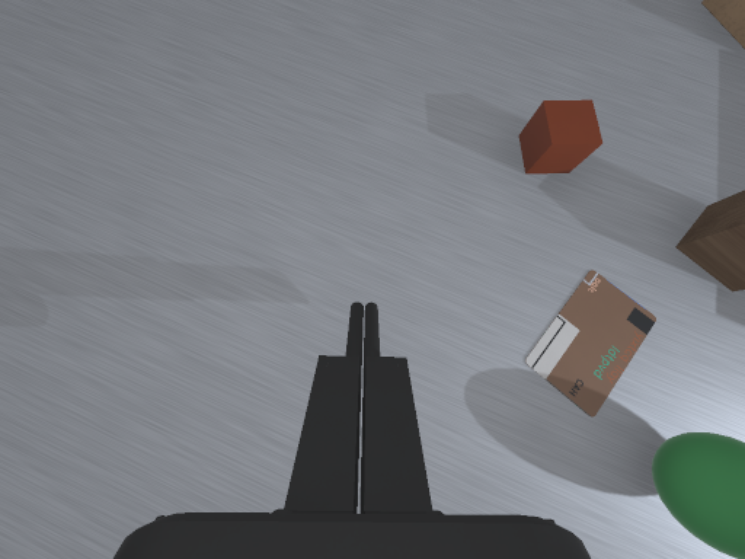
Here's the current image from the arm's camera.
lateral move to align with the card located at (591, 342) - 154 millimetres right.
the block located at (559, 136) depth along approach from fingertips - 67 millimetres.
fingertip plane to the card located at (591, 342) - 10 millimetres.
lateral gap from the gripper to the ball located at (704, 488) - 168 millimetres right.
closer to gripper tips (the surface at (686, 86), the surface at (445, 217)) - The surface at (445, 217).
hand-cam up/down offset from the gripper's centerline to the ball located at (704, 488) - 59 millimetres down.
forward reach from the jaw tips to the surface at (229, 275) - 37 millimetres.
the block located at (559, 136) alignment move from the gripper axis - 131 millimetres right, then 97 millimetres up.
